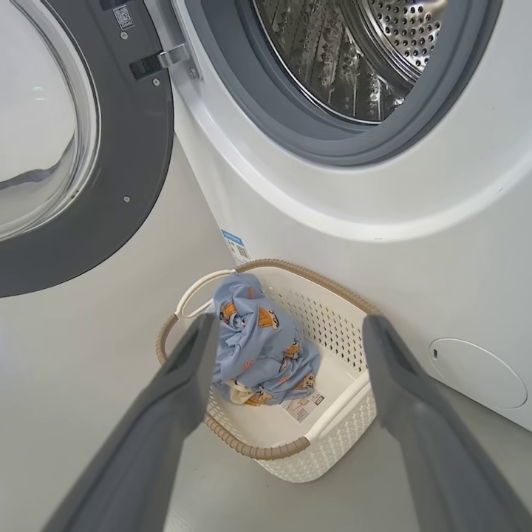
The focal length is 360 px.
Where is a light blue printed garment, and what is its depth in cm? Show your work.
Location: (267, 355)
Endpoints: (266, 403), (267, 297)
Span in the image = √((267 − 266)² + (403 − 297)²) = 106 px
True span ≈ 14.5 cm
Distance = focal length × true span ÷ span in the image = 360 × 14.5 ÷ 106 = 49.2 cm
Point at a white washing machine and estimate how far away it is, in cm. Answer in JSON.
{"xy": [474, 152], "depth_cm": 25.9}
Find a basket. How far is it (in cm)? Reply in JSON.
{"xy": [297, 448], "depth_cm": 30.9}
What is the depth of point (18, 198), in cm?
42.6
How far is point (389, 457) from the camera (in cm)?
42.1
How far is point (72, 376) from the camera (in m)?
0.66
